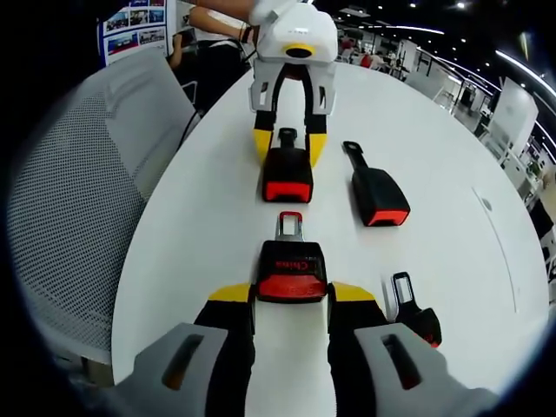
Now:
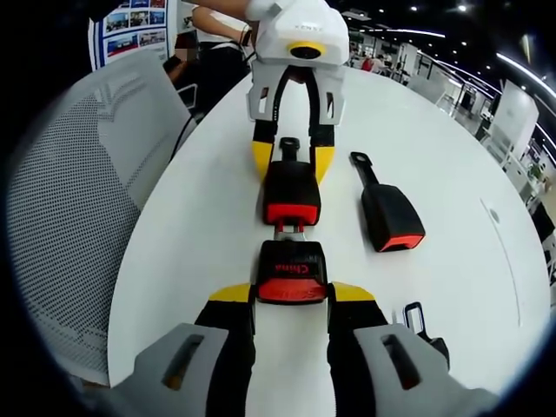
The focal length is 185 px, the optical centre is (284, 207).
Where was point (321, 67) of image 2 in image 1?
[314, 64]
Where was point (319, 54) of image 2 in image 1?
[310, 54]
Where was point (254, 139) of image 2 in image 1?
[256, 127]
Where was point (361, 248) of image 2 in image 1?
[351, 224]
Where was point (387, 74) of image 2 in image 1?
[386, 70]
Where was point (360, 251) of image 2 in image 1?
[350, 226]
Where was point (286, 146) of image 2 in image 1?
[284, 135]
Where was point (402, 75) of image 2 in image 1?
[401, 71]
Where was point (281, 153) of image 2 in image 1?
[279, 141]
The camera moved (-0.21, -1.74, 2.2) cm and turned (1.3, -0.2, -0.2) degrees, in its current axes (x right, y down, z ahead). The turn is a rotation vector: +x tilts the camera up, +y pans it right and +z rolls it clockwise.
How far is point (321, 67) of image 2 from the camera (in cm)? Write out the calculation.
In image 1: (314, 64)
Lens distortion: too large to triangulate
Estimated depth ≈ 13.6 cm
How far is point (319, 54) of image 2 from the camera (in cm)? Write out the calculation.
In image 1: (310, 54)
Lens distortion: too large to triangulate
Estimated depth ≈ 11.6 cm
